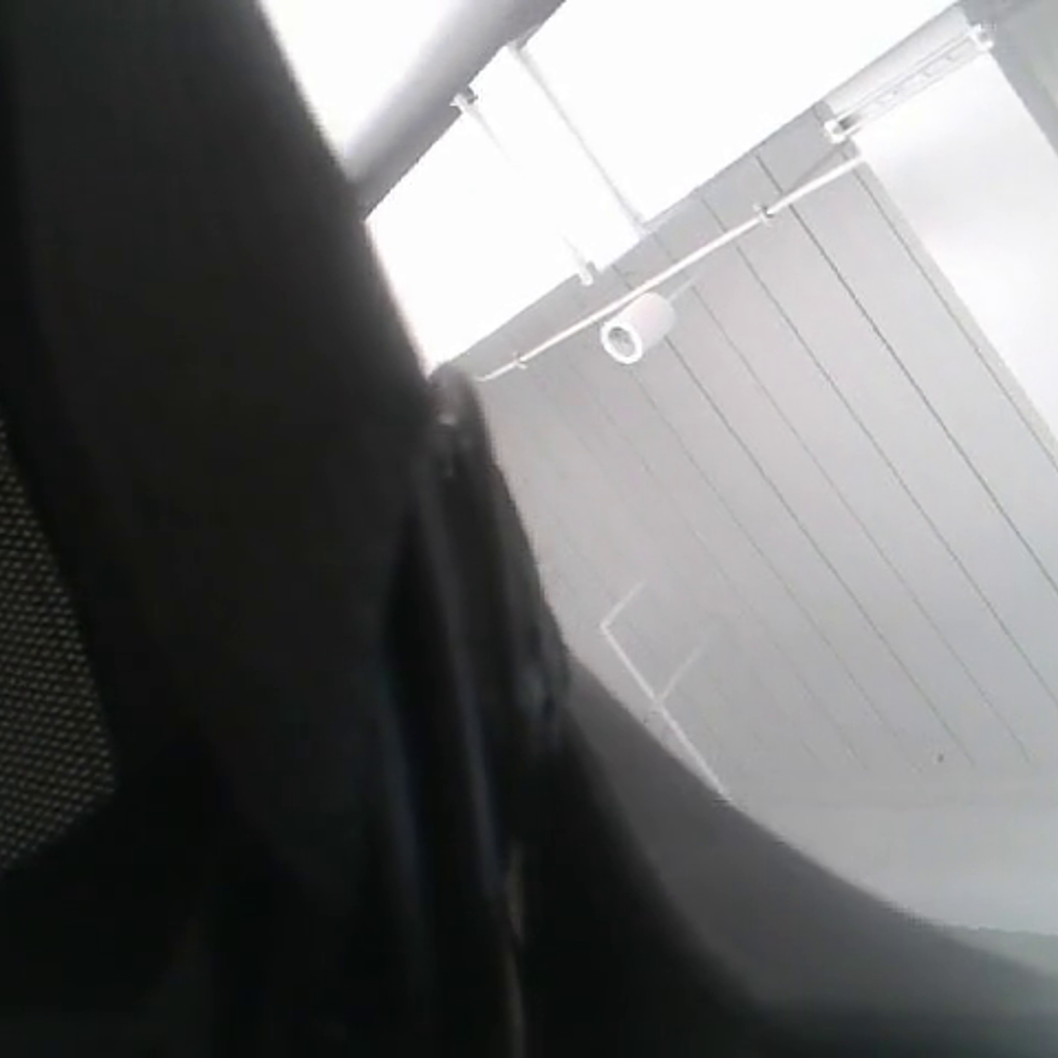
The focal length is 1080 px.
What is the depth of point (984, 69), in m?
2.061
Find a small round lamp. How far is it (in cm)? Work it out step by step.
Position in the image: (635, 331)
Endpoints: (609, 351), (669, 302)
Span in pixels = √((669 - 609)² + (351 - 302)²) = 77 px
Real span ≈ 17.4 cm
Depth = focal length × real span / span in pixels = 1080 × 17.4 / 77 = 244.1 cm
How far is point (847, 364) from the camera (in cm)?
342.4
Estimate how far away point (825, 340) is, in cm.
343.7
